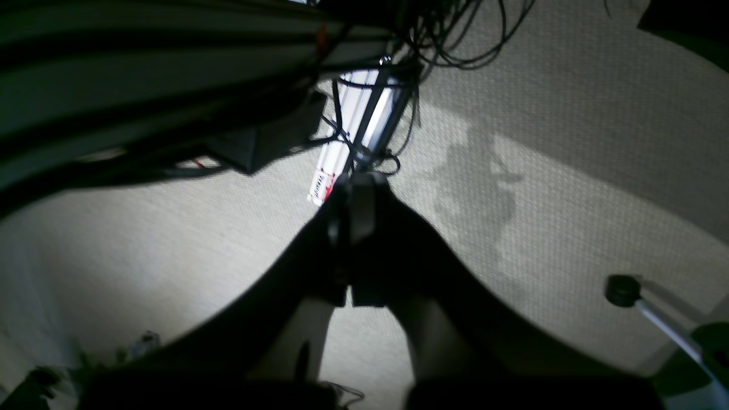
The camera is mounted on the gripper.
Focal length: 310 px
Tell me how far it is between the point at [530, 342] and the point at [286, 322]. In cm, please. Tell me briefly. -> The distance from the point at [530, 342] to the point at [286, 322] is 4.3 centimetres.
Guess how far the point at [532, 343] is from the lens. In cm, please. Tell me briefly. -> The distance from the camera to the point at [532, 343] is 5.3 centimetres.
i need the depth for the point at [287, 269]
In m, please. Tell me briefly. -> The point at [287, 269] appears at a camera distance of 0.072 metres.
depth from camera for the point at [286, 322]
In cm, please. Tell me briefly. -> Along the camera's viewing axis, the point at [286, 322] is 5.8 centimetres out.
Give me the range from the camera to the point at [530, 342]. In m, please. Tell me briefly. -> The distance from the camera to the point at [530, 342] is 0.053 metres.
